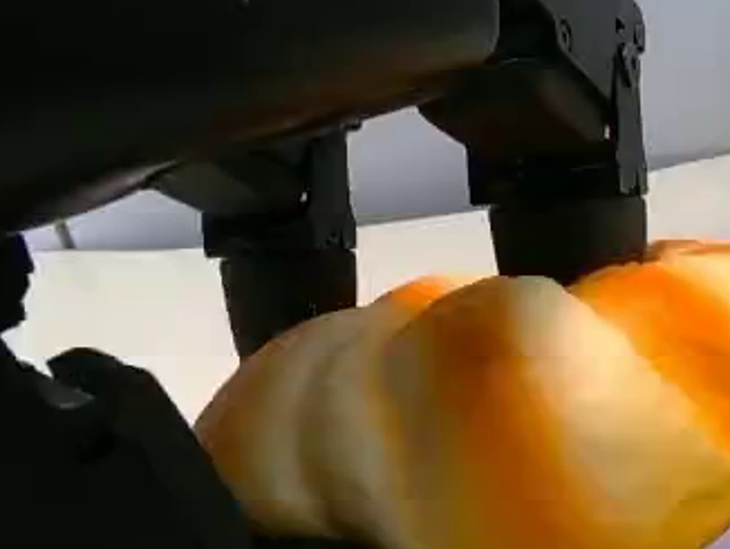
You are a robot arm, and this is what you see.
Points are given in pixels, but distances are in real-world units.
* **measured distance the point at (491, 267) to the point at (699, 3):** 18.0 cm.
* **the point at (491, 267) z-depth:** 40.4 cm.
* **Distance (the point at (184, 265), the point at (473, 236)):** 15.0 cm.
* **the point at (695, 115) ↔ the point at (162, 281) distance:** 29.5 cm.
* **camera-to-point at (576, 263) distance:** 14.2 cm.
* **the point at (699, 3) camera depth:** 43.4 cm.
